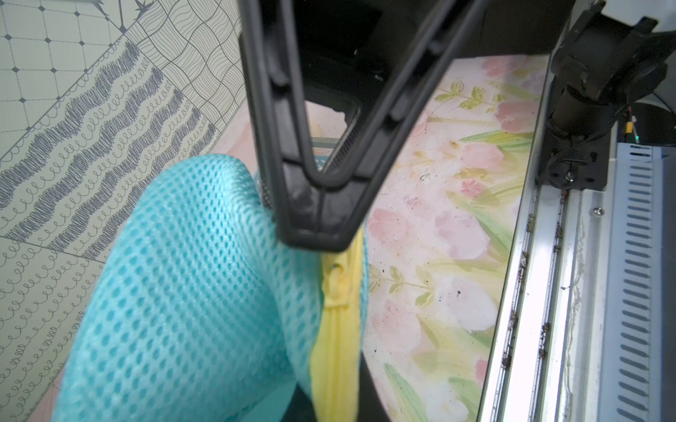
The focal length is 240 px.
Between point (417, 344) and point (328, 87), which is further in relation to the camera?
point (417, 344)

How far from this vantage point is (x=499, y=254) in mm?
322

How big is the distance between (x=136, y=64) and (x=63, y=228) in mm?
358

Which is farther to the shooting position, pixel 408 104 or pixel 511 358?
pixel 511 358

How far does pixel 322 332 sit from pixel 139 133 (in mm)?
689

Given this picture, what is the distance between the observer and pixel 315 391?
0.205ft

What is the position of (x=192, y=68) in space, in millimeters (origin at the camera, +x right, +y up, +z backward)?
(-365, 332, -615)

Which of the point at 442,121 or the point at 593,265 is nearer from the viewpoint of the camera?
the point at 593,265

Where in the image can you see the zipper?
[338, 311]

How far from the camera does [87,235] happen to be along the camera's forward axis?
0.52 metres

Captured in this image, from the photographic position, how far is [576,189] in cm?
32.1

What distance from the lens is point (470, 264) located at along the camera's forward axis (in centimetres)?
32.8

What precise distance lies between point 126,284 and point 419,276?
13.32 inches

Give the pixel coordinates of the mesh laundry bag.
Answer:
(182, 292)

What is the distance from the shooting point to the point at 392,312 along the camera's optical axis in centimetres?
33.5

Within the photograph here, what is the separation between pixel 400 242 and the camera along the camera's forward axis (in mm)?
373

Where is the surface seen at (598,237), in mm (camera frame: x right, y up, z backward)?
(325, -37, -291)

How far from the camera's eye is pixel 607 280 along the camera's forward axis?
10.70 inches

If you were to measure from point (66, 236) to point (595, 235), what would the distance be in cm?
89.6
